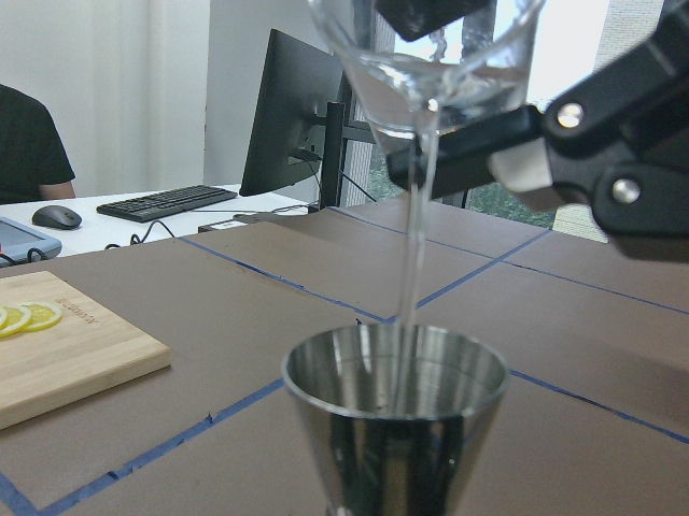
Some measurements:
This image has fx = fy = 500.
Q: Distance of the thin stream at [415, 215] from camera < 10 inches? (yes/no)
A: yes
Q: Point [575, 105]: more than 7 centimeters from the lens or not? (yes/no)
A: yes
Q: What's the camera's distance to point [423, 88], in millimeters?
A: I'd estimate 114 millimeters.
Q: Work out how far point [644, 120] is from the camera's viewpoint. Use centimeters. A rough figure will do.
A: It's roughly 10 centimeters from the lens.
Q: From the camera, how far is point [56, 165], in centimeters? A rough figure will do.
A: Looks like 138 centimeters.
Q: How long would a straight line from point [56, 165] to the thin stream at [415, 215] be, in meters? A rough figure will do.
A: About 1.50 meters apart.
